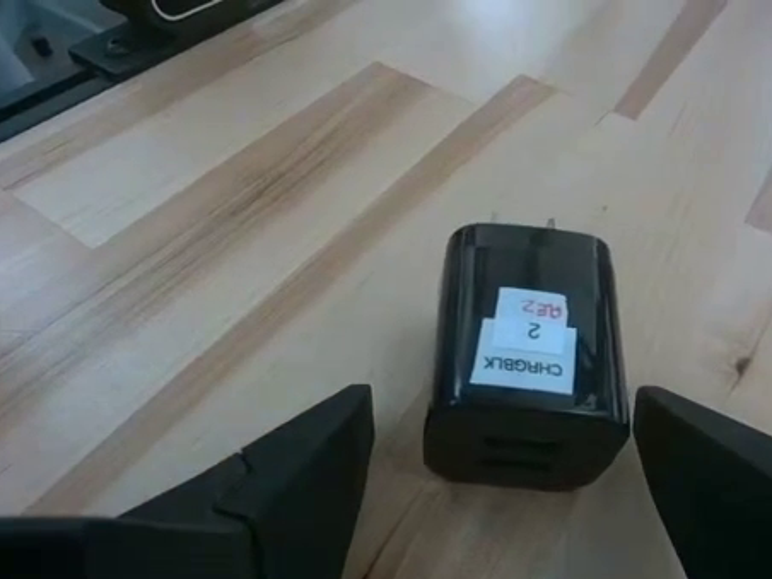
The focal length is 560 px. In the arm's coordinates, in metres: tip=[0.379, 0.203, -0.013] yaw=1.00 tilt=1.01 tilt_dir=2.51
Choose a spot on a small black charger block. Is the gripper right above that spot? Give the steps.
Small black charger block: pixel (523, 361)
Spot straight below the gripper: (508, 406)
Error right in the image: about -0.002 m
Error up in the image: about -0.005 m (measured in the arm's xy plane; from this camera angle, the point appears above the landing spot)
Image right, in the arm's axes = (cos(yaw), sin(yaw)) = (cos(1.00), sin(1.00)) = (0.540, 0.841)
Image up, in the arm's axes = (-sin(yaw), cos(yaw)) = (-0.841, 0.540)
Move = error right * image right + error up * image up = -0.002 * (0.540, 0.841) + (-0.005) * (-0.841, 0.540) = (0.003, -0.004) m
Goal = tip + move = (0.379, 0.203) + (0.003, -0.004) = (0.382, 0.199) m
Length of the move = sqrt(0.003^2 + (-0.004)^2) = 0.005 m
Lined up (within 0.02 m)? 0.005 < 0.02, so yes
